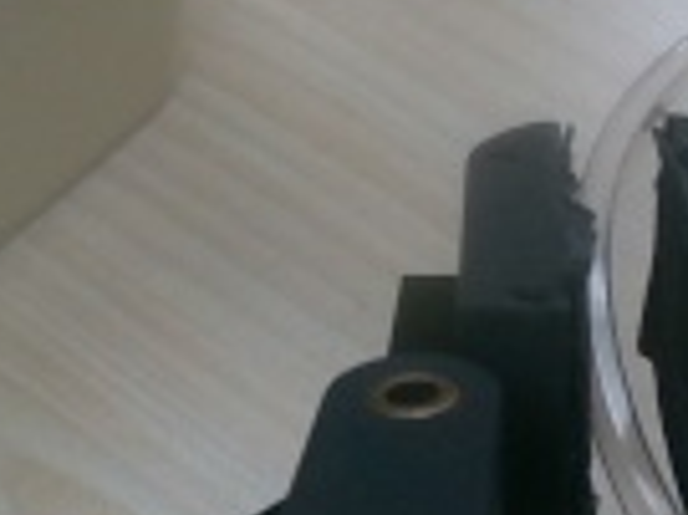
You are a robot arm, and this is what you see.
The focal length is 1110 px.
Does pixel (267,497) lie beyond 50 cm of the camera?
no

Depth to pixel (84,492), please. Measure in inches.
Maybe 8.2 in.

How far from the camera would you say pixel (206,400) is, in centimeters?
I'd say 22.0 cm.

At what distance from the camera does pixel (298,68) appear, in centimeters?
I'd estimate 26.7 cm.

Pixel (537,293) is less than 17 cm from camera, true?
yes

